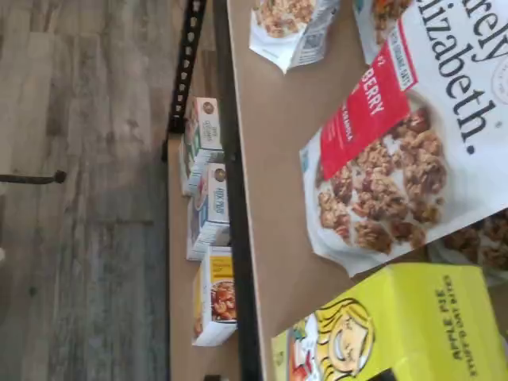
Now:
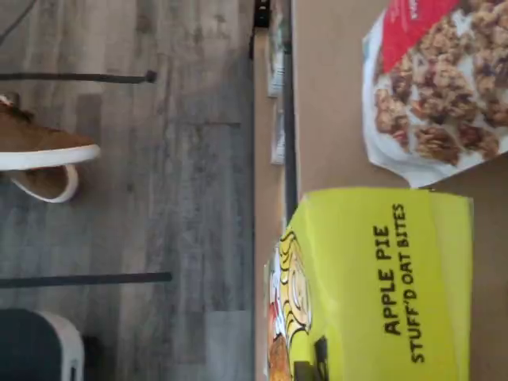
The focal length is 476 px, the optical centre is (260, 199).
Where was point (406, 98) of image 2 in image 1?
[347, 199]
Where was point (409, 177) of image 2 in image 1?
[347, 265]
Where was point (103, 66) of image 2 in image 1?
[9, 167]
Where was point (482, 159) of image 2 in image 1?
[412, 248]
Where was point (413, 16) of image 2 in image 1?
[349, 137]
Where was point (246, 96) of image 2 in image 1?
[159, 196]
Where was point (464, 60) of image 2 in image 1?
[396, 172]
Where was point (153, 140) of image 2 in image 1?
[60, 241]
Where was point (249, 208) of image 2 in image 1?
[163, 307]
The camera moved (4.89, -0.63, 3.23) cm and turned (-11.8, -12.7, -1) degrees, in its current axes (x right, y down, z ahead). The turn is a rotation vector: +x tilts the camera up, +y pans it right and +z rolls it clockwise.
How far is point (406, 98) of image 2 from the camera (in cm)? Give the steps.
In image 1: (347, 199)
Lens distortion: small
Corrected for the turn = (347, 199) rotated by (11.8, 12.7, 1) degrees = (467, 98)
Shift in x = 467 - 406 = 61 px
Pixels from centre = 467 - 260 = 207 px
Depth = (focal length * move right - pixels from centre * move ahead) / shift = (476 * 4.89 - 207 * 3.23) / 61 = (2327.64 - 668.61) / 61 = 1659.03 / 61 = 27.2 cm
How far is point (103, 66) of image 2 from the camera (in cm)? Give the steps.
In image 1: (9, 167)
Lens distortion: small
Corrected for the turn = (9, 167) rotated by (11.8, 12.7, 1) degrees = (127, 69)
Shift in x = 127 - 103 = 24 px
Pixels from centre = 127 - 260 = -133 px
Depth = (focal length * move right - pixels from centre * move ahead) / shift = (476 * 4.89 - (-133) * 3.23) / 24 = (2327.64 - (-429.59)) / 24 = 2757.23 / 24 = 114.9 cm
